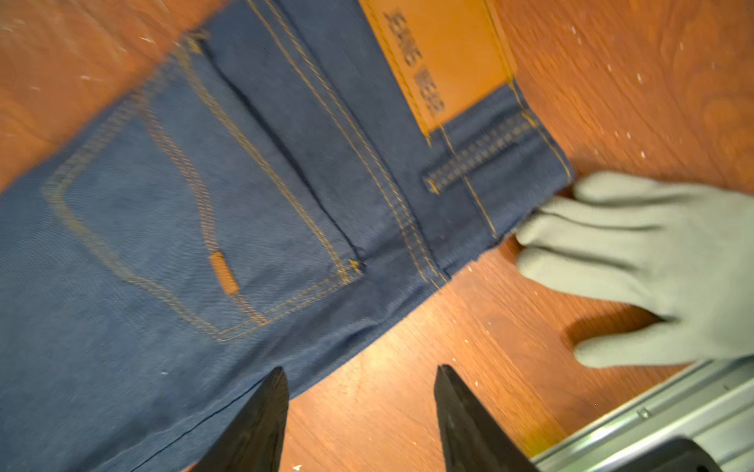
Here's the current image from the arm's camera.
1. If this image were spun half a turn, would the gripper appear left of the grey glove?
No.
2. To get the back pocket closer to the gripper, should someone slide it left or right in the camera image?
Right.
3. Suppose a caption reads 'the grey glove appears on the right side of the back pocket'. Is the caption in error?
No.
